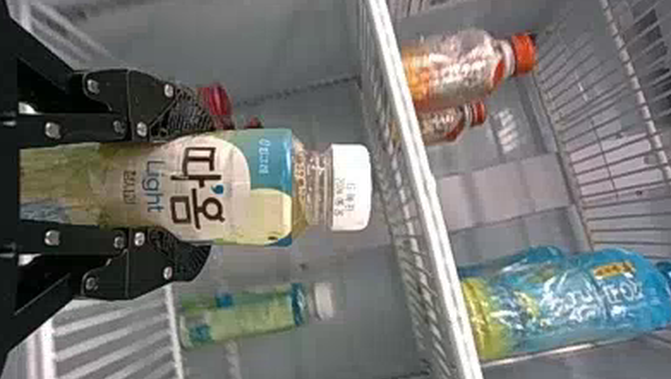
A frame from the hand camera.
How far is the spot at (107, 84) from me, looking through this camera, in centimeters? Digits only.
12.6
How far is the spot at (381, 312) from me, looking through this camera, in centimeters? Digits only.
57.8
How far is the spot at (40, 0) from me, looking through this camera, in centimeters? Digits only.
31.6
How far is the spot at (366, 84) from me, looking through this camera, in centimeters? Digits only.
51.6
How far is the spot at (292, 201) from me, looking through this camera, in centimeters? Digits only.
15.6
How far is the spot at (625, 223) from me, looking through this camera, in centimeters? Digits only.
52.4
